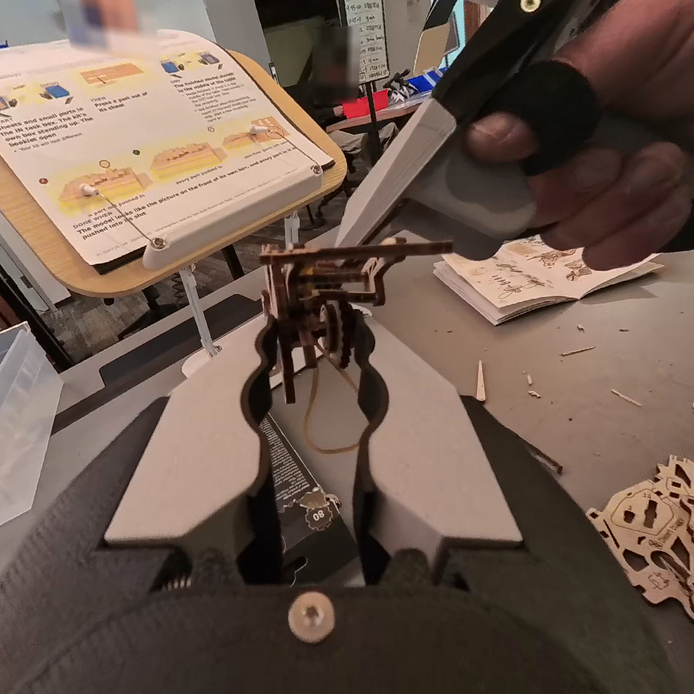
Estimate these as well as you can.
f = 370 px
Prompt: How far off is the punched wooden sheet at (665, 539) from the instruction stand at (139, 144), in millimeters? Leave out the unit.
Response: 498

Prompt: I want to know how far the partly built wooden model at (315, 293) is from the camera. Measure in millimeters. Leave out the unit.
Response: 130

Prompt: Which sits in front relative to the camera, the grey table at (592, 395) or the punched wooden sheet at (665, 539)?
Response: punched wooden sheet

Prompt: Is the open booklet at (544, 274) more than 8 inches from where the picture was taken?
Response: Yes

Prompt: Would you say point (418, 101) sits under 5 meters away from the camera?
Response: Yes

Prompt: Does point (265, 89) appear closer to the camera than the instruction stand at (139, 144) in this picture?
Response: No

